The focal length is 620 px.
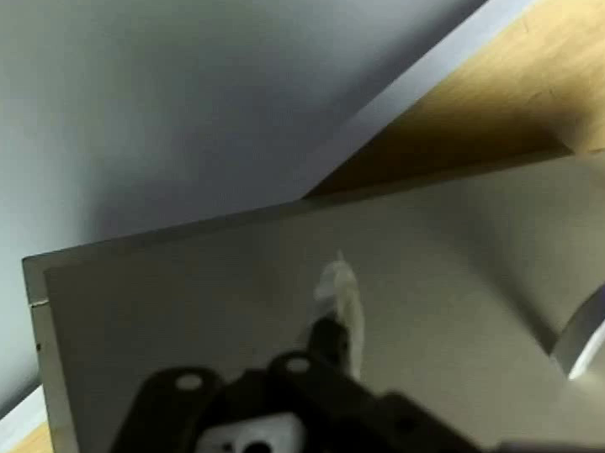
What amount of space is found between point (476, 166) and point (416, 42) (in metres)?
0.095

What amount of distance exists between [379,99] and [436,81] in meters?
0.038

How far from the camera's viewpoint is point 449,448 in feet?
0.272

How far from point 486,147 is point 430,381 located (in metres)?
0.280

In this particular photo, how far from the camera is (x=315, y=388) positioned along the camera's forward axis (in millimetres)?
107

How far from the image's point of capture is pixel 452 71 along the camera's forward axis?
0.370 meters

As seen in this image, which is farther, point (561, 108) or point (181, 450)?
point (561, 108)

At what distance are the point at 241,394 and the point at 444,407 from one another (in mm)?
77

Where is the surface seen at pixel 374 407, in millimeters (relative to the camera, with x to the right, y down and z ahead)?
(11, 28, 93)

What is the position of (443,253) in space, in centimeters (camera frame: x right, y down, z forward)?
(5.3, 1.0, 22.5)

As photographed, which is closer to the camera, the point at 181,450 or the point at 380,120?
the point at 181,450

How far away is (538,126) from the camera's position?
1.403 ft

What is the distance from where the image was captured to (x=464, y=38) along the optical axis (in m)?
0.374

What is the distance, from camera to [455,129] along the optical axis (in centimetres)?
40.1

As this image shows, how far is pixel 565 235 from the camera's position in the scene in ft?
0.762

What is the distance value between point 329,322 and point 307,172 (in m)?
0.265

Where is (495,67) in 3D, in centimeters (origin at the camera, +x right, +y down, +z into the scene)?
(12.1, -10.0, 37.9)

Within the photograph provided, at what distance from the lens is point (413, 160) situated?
0.404m

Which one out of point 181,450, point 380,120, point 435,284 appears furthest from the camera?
point 380,120

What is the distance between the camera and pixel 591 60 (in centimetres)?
40.7

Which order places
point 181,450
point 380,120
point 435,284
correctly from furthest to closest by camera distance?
point 380,120 → point 435,284 → point 181,450

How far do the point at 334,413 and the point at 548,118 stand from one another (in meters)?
0.388

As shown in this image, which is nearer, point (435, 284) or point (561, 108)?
point (435, 284)
